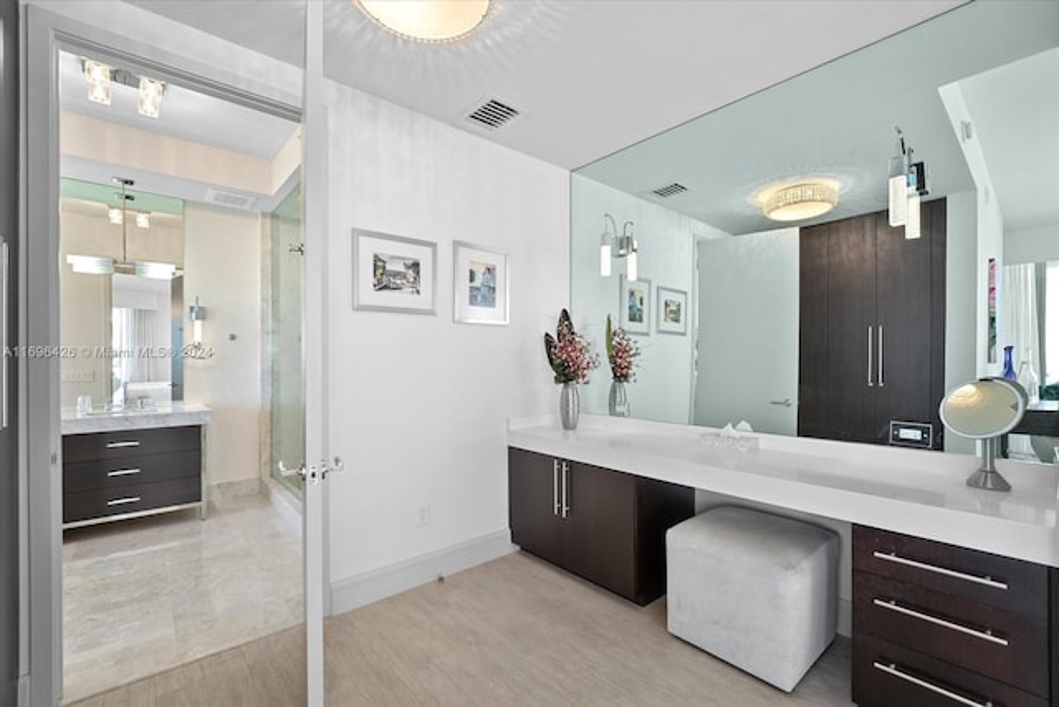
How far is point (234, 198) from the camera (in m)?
2.804
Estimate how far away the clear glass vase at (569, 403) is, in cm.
312.5
